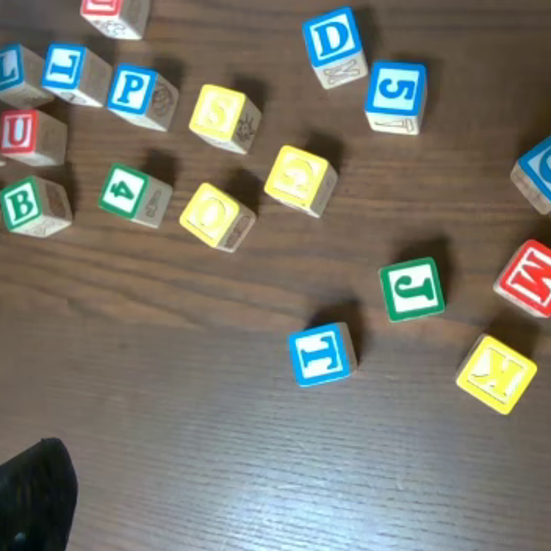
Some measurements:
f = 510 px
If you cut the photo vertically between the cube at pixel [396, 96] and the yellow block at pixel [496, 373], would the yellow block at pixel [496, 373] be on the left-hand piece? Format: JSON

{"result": "no"}

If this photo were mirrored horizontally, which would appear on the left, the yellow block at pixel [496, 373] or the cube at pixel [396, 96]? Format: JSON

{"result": "the yellow block"}

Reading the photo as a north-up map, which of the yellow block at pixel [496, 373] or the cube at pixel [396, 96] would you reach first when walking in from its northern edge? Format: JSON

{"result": "the cube"}

